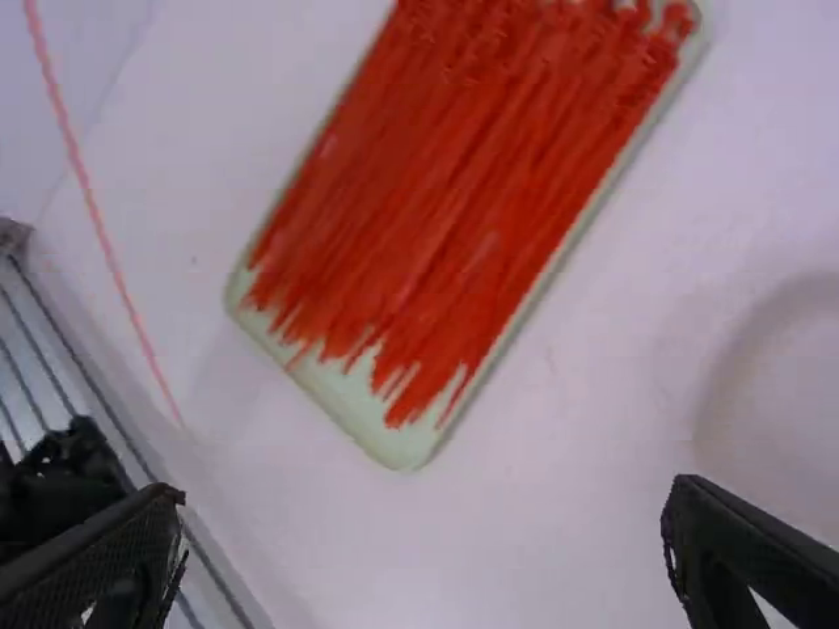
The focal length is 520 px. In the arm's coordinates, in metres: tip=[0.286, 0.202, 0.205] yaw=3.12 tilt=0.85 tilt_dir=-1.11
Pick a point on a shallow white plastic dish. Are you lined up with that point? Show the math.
Shallow white plastic dish: at (345, 396)
Spot straight below the gripper: (620, 479)
Offset right in the picture: about -0.195 m
Offset up in the picture: about 0.063 m
Picture right, in the arm's axes = (cos(yaw), sin(yaw)) = (cos(3.12), sin(3.12)) = (-1.000, 0.022)
Picture up, in the arm's axes = (-sin(yaw), cos(yaw)) = (-0.022, -1.000)
Move = offset right * picture right + offset up * picture up = -0.195 * (-1.000, 0.022) + 0.063 * (-0.022, -1.000) = (0.194, -0.067) m
Goal = tip + move = (0.286, 0.202) + (0.194, -0.067) = (0.480, 0.135) m
Distance to move = sqrt(0.194^2 + (-0.067)^2) = 0.205 m
Lined up (within 0.02 m)? 0.205 >= 0.02, so no
